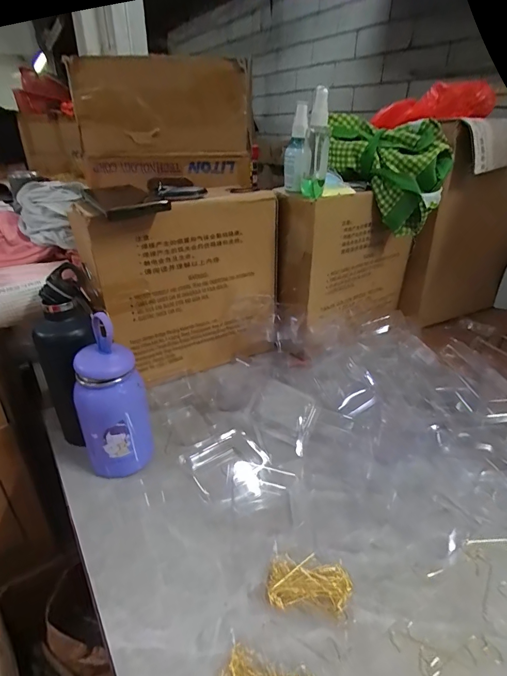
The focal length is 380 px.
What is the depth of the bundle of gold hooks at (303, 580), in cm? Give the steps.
Edge pixels: (265, 584), (352, 584)
Actual size ≈ 7.7 cm
Size in the image = 352 − 265 = 87 px
Depth = focal length × actual size / size in the image = 380 × 7.7 / 87 = 33.6 cm
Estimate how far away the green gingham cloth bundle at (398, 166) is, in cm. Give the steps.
Edge pixels: (328, 163), (453, 163)
Actual size ≈ 20.6 cm
Size in the image = 453 − 328 = 125 px
Depth = focal length × actual size / size in the image = 380 × 20.6 / 125 = 62.6 cm
